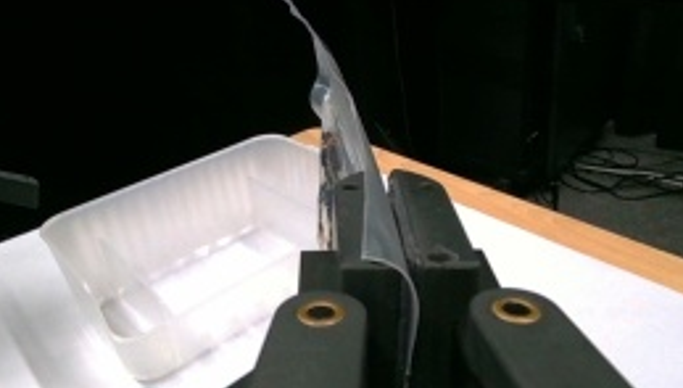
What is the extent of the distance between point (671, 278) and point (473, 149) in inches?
56.02

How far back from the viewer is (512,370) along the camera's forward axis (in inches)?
2.42

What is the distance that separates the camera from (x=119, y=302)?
0.504 metres

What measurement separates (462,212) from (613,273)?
0.155 m

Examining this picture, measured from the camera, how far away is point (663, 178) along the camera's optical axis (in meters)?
1.903

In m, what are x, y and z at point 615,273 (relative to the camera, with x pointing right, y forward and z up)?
(0.225, 0.473, -0.065)

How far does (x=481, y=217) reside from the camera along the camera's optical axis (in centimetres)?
56.8

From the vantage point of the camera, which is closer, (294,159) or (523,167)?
(294,159)

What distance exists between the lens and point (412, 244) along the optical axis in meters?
0.089

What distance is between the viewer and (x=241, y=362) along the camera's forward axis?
16.74 inches

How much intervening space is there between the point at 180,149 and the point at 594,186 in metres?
1.353

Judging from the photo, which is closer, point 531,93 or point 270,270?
point 270,270

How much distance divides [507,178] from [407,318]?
1.841m

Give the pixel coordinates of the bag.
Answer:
(338, 125)

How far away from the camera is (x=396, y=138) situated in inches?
71.72

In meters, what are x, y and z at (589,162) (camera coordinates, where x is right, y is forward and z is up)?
(0.888, 2.054, 0.114)

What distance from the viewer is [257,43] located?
1.527m

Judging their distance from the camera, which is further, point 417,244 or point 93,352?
point 93,352
